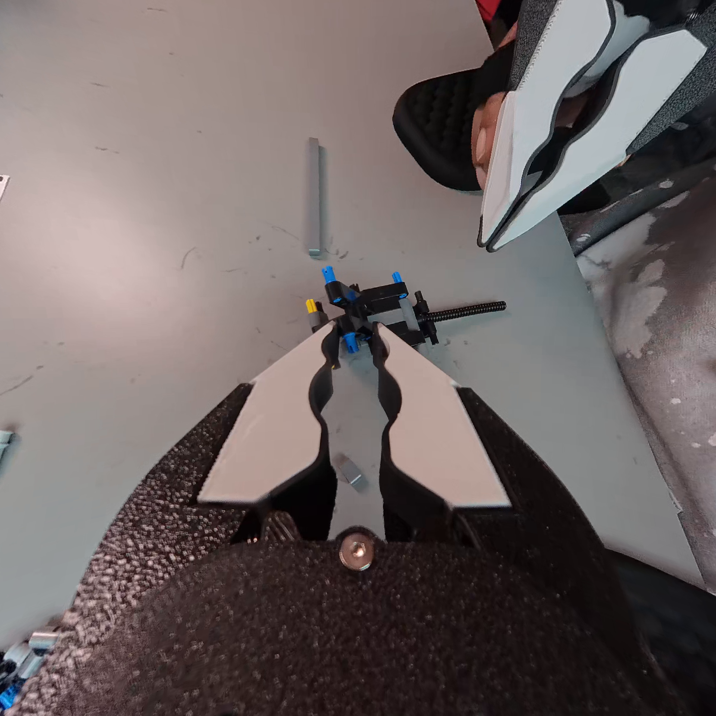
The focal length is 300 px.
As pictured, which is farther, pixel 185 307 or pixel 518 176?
pixel 185 307

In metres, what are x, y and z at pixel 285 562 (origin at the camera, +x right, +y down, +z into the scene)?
(-0.012, 0.034, 0.050)

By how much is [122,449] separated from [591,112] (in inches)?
11.68

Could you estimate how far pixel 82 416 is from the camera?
0.174 metres

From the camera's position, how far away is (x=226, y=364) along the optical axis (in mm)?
196

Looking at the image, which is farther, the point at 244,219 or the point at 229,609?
the point at 244,219

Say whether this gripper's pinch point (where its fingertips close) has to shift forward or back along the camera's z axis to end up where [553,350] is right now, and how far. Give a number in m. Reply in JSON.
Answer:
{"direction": "forward", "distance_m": 0.080}

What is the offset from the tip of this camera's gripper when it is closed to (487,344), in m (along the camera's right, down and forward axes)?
(0.098, 0.004, 0.074)

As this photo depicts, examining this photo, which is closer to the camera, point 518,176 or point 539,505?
point 539,505

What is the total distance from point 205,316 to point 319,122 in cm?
21.5

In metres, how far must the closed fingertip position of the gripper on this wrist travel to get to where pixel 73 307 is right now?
0.189

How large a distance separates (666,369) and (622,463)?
0.070m

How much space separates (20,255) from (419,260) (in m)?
0.278

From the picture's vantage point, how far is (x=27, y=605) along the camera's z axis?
14.5 cm

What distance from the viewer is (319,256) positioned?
0.232 m

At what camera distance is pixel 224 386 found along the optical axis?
0.191 m

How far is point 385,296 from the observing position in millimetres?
177

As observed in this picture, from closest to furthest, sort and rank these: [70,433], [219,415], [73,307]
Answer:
[219,415], [70,433], [73,307]

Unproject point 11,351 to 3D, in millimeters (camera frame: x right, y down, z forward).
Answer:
(-207, -4, 180)

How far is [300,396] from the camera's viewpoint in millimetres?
91

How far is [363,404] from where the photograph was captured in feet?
0.655

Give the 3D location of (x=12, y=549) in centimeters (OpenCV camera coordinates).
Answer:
(-17.3, 9.6, 15.1)

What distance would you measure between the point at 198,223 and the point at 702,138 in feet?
1.386

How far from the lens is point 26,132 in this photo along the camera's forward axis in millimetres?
230

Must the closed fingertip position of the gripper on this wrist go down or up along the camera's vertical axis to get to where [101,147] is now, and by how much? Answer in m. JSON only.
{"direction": "up", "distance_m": 0.151}

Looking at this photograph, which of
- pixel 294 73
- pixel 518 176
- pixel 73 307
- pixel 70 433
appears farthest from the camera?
pixel 294 73

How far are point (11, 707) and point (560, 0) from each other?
0.377 metres
